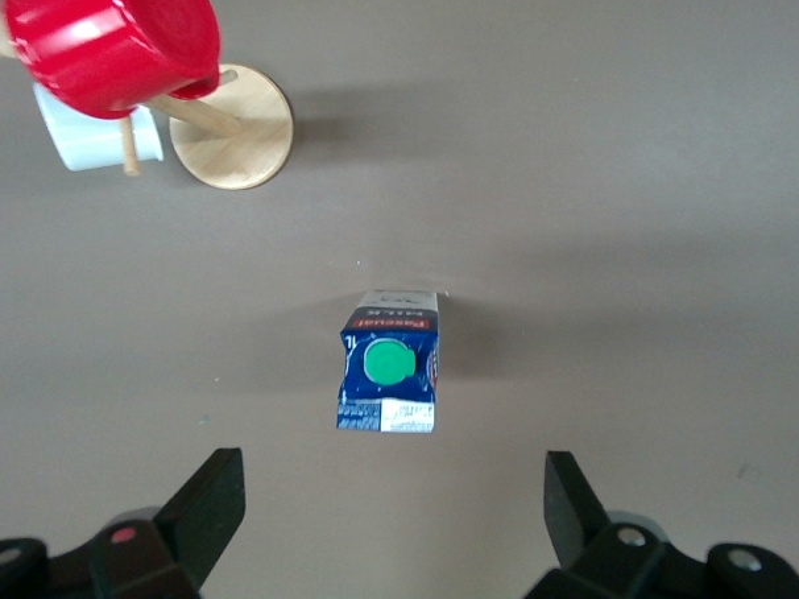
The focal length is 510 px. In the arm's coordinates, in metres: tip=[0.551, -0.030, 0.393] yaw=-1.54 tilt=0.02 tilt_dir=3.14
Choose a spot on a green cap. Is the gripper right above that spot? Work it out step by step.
Green cap: pixel (388, 360)
Where the gripper would land: (412, 341)
Error right in the image ≈ -0.017 m
Error up in the image ≈ -0.012 m
Image right, in the arm's axes = (cos(yaw), sin(yaw)) = (cos(-1.54), sin(-1.54)) = (0.031, -1.000)
Image up, in the arm's axes = (-sin(yaw), cos(yaw)) = (1.000, 0.031)
Move = error right * image right + error up * image up = -0.017 * (0.031, -1.000) + (-0.012) * (1.000, 0.031) = (-0.013, 0.017) m
Goal = tip + move = (0.551, -0.030) + (-0.013, 0.017) = (0.538, -0.013) m
Distance to move = sqrt((-0.013)^2 + 0.017^2) = 0.021 m
Lined up (within 0.02 m)? 0.021 >= 0.02, so no
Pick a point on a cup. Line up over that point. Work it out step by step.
Cup: pixel (88, 143)
Where the gripper would land: (412, 341)
Error right in the image ≈ -0.233 m
Error up in the image ≈ 0.147 m
Image right, in the arm's axes = (cos(yaw), sin(yaw)) = (cos(-1.54), sin(-1.54)) = (0.031, -1.000)
Image up, in the arm's axes = (-sin(yaw), cos(yaw)) = (1.000, 0.031)
Move = error right * image right + error up * image up = -0.233 * (0.031, -1.000) + 0.147 * (1.000, 0.031) = (0.140, 0.238) m
Goal = tip + move = (0.551, -0.030) + (0.140, 0.238) = (0.691, 0.208) m
Distance to move = sqrt(0.140^2 + 0.238^2) = 0.276 m
Lined up to begin with (within 0.02 m)? 0.276 >= 0.02, so no
